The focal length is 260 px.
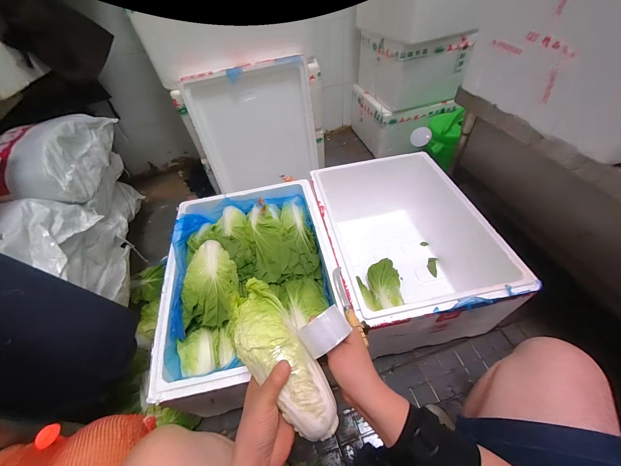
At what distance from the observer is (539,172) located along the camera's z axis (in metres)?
0.680

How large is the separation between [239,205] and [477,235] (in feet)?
2.536

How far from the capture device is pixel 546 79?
22.02 inches

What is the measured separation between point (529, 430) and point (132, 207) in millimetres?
1352

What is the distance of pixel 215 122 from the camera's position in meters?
0.971

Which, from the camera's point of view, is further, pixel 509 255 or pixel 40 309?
pixel 509 255

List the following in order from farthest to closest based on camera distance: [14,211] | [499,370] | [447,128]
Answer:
[447,128] > [14,211] > [499,370]

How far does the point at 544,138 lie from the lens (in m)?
0.621

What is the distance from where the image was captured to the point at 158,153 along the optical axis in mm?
1484

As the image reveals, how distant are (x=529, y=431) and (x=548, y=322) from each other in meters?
0.585

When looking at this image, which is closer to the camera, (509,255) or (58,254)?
(58,254)

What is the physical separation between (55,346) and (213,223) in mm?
492

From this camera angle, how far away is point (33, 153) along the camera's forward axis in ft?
2.197

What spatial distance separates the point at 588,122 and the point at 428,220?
0.548 metres

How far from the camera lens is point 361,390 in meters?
0.336

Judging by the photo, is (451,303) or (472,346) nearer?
(451,303)

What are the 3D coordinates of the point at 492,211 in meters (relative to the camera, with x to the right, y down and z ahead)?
(0.618, -0.071, 0.898)

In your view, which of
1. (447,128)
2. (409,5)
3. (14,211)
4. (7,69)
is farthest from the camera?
(447,128)

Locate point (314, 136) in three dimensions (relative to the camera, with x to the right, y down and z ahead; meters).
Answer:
(0.015, -0.410, 1.123)

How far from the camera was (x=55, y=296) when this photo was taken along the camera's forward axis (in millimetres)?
515

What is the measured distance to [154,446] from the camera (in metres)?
0.365

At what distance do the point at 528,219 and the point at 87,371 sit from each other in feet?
3.896

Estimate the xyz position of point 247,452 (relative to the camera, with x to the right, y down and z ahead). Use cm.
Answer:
(-7.0, 24.2, 29.1)
